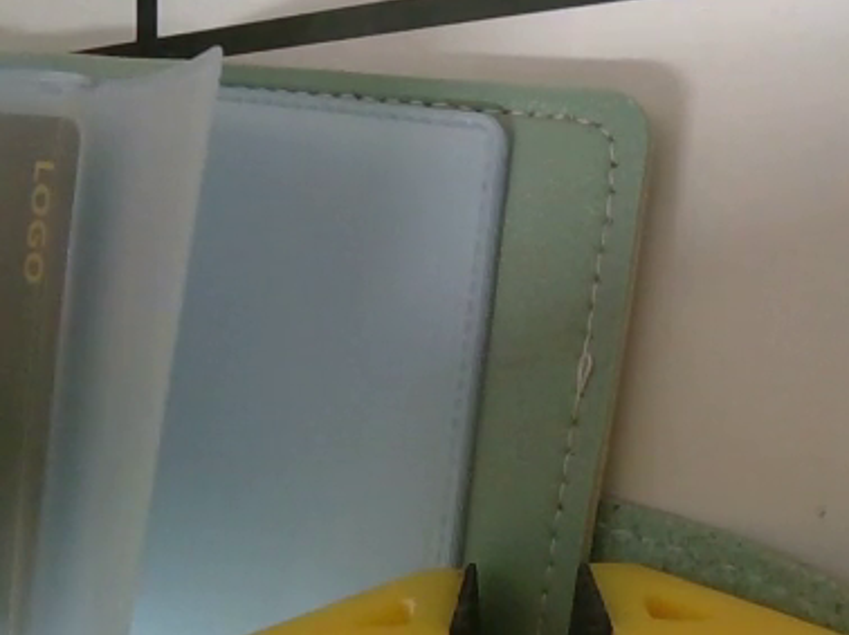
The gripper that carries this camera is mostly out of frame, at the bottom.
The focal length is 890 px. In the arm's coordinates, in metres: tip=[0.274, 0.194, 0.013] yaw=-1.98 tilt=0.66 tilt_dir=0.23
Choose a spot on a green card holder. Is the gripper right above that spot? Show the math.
Green card holder: at (569, 299)
Spot straight below the gripper: (531, 612)
Offset right in the image ≈ 0.005 m
Offset up in the image ≈ 0.033 m
Image right, in the arm's axes = (cos(yaw), sin(yaw)) = (cos(-1.98), sin(-1.98)) = (-0.398, -0.917)
Image up, in the arm's axes = (-sin(yaw), cos(yaw)) = (0.917, -0.398)
Move = offset right × image right + offset up × image up = 0.005 × (-0.398, -0.917) + 0.033 × (0.917, -0.398) = (0.028, -0.018) m
Target = tip + move = (0.274, 0.194) + (0.028, -0.018) = (0.302, 0.176) m
Distance to move = √(0.028² + (-0.018)²) = 0.033 m
Lined up (within 0.02 m)? 0.033 ≥ 0.02, so no
